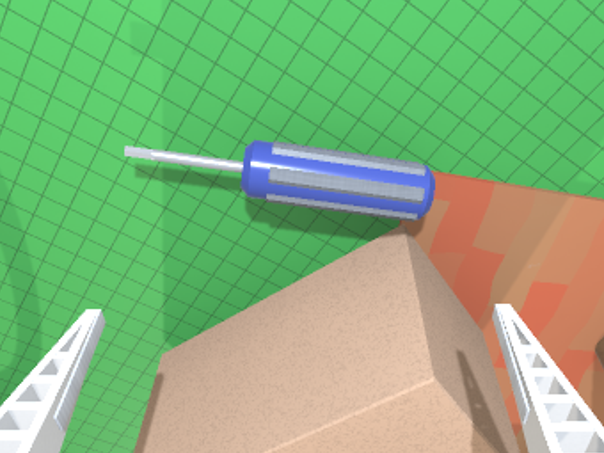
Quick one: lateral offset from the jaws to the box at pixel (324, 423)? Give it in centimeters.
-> 0.6 cm to the right
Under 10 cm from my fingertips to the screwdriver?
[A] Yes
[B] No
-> A
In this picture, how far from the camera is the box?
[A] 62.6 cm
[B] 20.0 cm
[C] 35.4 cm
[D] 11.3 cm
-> B
